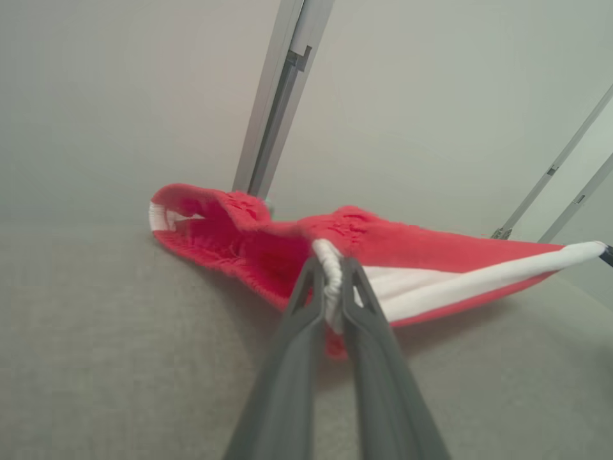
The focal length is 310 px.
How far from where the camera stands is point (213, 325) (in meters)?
0.168

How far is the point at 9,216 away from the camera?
419 millimetres

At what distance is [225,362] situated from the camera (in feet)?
0.492

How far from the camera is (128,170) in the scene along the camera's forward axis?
0.454 metres

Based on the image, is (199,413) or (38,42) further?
(38,42)

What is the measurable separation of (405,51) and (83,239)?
0.543 m

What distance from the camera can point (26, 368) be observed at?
4.84 inches

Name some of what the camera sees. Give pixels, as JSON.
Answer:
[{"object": "red garment", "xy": [427, 246]}]

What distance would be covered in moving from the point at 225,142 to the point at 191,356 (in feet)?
1.309

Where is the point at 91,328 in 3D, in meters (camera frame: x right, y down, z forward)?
(-0.096, 0.045, 0.146)

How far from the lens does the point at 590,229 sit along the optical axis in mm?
911

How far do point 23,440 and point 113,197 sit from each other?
16.57 inches

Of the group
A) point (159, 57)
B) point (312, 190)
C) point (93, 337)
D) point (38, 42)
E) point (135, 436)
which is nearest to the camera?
point (135, 436)

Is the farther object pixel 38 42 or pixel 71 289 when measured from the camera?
pixel 38 42

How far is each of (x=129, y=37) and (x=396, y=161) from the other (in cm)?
50.2

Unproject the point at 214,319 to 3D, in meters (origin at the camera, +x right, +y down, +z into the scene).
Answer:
(-0.049, 0.049, 0.172)

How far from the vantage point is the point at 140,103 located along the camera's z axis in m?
0.413

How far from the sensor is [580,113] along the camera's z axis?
871mm
